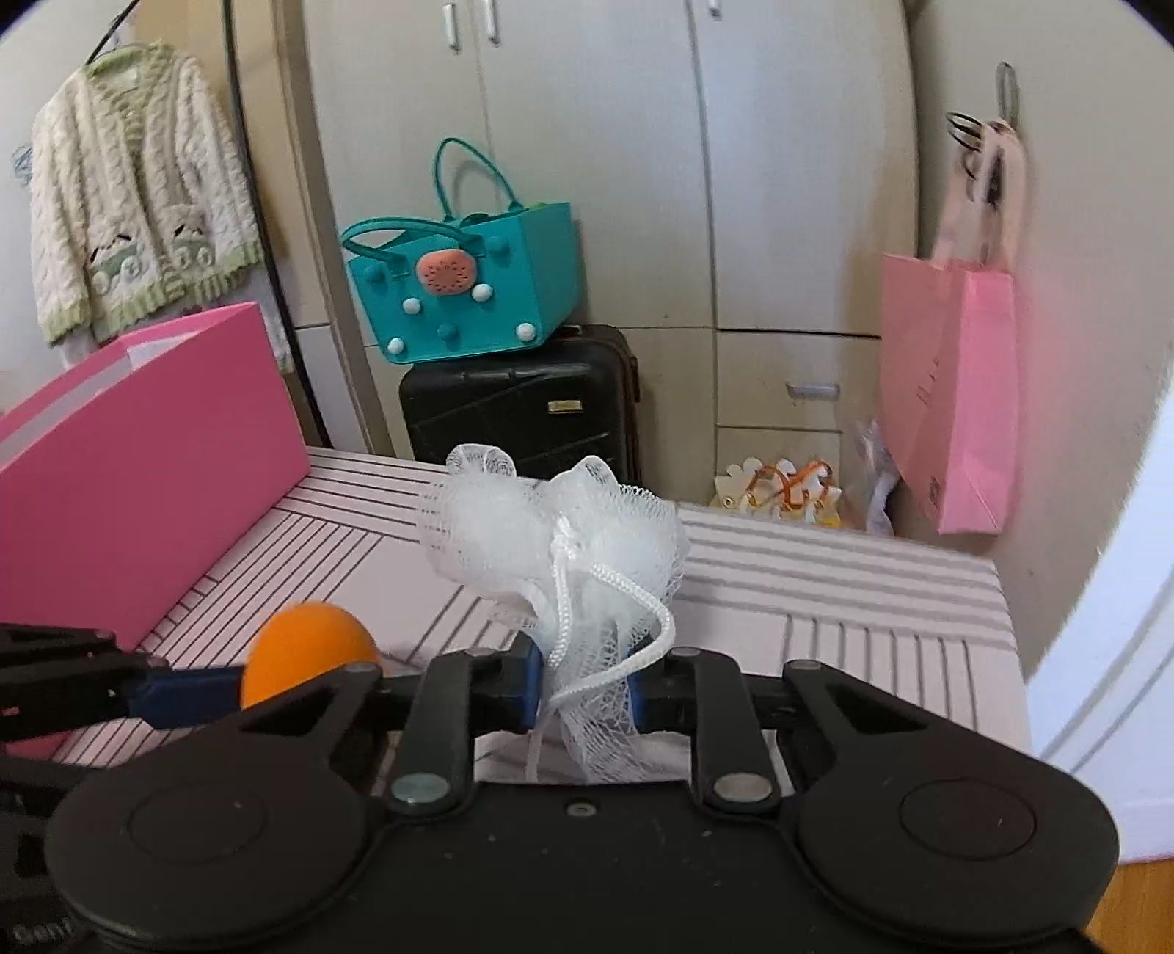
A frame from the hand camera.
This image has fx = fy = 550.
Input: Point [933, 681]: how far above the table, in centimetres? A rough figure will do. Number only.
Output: 0
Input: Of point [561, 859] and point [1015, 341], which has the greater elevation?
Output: point [561, 859]
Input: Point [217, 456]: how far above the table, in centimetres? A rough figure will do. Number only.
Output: 5
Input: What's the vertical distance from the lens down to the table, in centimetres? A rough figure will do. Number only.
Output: 15
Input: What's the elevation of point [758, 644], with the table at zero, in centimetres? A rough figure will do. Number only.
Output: 0
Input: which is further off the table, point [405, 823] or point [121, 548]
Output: point [405, 823]
